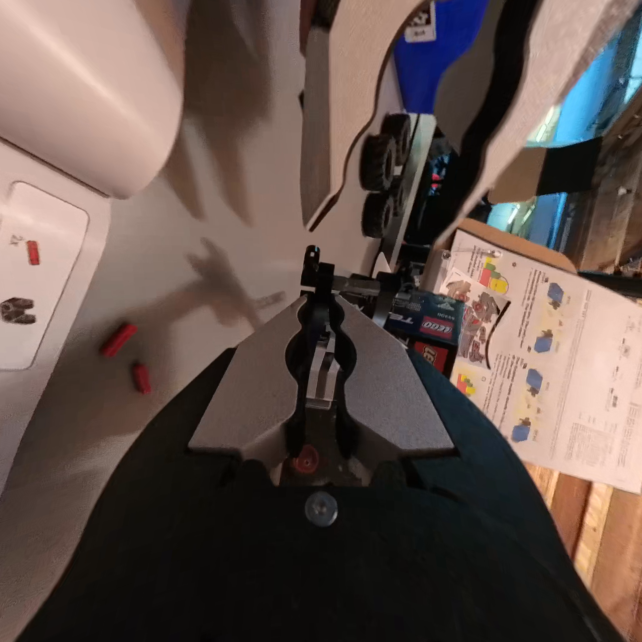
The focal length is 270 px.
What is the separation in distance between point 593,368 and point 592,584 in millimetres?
4701

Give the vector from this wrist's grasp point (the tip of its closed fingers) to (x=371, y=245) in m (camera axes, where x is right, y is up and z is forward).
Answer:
(0.077, 0.101, 0.258)

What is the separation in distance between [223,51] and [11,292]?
0.426 feet

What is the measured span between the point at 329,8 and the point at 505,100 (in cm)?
7.3

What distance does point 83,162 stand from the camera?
7.8 centimetres

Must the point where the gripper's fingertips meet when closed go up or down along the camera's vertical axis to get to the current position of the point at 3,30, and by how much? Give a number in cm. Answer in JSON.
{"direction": "up", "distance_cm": 4.6}

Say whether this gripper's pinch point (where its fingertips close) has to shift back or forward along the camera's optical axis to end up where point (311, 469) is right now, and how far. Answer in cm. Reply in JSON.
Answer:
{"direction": "forward", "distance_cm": 13.9}

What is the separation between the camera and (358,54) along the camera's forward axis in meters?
0.079

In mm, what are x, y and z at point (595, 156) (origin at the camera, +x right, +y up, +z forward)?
(1426, 855, 1399)

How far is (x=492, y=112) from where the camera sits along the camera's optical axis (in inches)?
4.16

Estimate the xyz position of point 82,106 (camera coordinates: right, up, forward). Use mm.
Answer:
(-62, 55, 70)

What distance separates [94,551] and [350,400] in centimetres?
5.9

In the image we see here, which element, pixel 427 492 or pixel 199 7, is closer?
pixel 427 492

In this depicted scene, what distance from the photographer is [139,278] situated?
0.372 ft

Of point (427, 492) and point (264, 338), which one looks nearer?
point (427, 492)

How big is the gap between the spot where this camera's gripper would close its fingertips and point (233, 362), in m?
0.076

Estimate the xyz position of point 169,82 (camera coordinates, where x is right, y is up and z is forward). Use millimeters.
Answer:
(-49, 77, 87)

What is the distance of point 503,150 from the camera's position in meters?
0.110

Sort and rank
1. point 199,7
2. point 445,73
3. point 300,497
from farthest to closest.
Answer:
point 445,73 → point 199,7 → point 300,497

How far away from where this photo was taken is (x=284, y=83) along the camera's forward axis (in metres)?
0.161

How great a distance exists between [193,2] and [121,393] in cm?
16.2

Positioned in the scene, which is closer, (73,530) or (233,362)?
(233,362)

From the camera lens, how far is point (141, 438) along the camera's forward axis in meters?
0.065

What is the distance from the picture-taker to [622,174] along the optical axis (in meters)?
4.872

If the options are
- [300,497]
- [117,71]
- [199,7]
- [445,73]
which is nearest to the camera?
[300,497]

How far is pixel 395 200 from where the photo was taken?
37.9 centimetres
